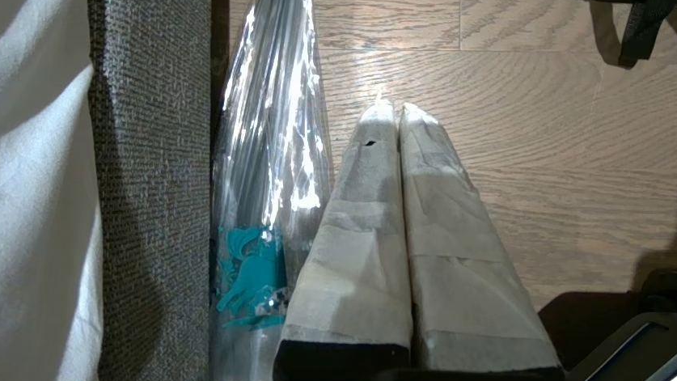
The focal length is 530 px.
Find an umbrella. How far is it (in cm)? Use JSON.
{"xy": [271, 166], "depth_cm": 52.7}
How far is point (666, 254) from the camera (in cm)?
58.3
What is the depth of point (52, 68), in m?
0.237
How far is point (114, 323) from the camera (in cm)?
28.9
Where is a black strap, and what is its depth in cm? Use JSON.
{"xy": [649, 12], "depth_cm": 48.9}
